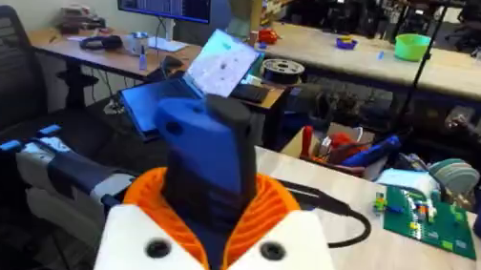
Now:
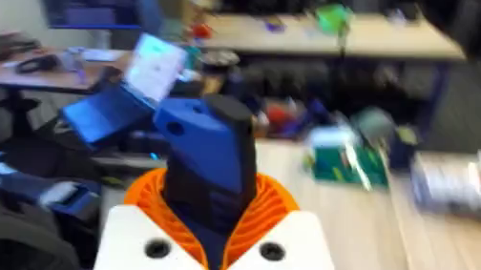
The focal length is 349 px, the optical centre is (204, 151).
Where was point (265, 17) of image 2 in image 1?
[336, 33]
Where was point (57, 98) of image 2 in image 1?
[114, 79]
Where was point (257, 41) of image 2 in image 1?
[323, 56]
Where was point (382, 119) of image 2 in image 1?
[465, 170]
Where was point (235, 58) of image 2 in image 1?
[298, 69]
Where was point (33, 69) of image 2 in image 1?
[98, 47]
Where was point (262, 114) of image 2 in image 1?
[327, 140]
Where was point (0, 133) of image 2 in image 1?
[55, 103]
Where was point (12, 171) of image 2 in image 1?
[67, 149]
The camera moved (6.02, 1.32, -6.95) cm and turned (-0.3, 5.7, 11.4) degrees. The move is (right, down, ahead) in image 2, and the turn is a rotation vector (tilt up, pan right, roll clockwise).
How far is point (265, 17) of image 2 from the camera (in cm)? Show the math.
In image 1: (336, 33)
Lens distortion: small
Corrected for the turn = (336, 33) rotated by (0.3, -5.7, -11.4) degrees = (273, 15)
Shift in x = 273 − 265 = 8 px, too small to triangulate
Depth by eye ≈ 288.6 cm
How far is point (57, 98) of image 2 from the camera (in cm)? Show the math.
In image 1: (114, 79)
Lens distortion: small
Corrected for the turn = (114, 79) rotated by (0.3, -5.7, -11.4) degrees = (63, 98)
Shift in x = 63 − 57 = 6 px, too small to triangulate
Depth by eye ≈ 305.7 cm
